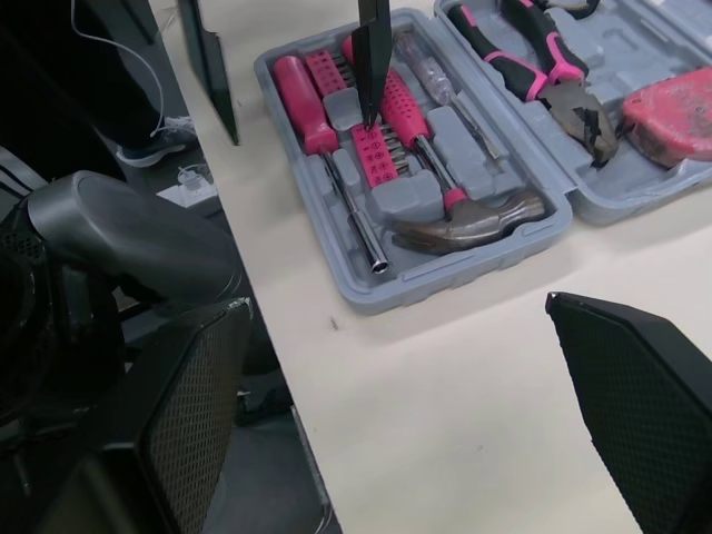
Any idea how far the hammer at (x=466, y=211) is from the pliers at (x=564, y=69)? 11.5 cm
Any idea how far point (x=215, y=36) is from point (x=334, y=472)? 20.1 cm
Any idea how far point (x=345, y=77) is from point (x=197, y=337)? 24.9 cm
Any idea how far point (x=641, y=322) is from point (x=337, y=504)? 15.1 cm
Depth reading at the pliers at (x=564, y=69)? 25.0 cm
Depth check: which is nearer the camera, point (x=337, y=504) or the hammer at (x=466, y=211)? point (x=337, y=504)
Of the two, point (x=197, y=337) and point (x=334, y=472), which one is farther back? point (x=334, y=472)
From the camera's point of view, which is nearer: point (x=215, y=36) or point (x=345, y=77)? point (x=215, y=36)
